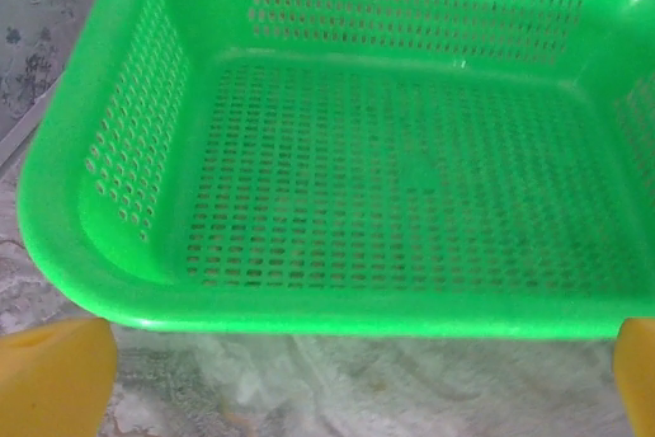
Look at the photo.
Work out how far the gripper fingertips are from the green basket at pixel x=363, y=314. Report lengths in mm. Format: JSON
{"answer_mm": 89}
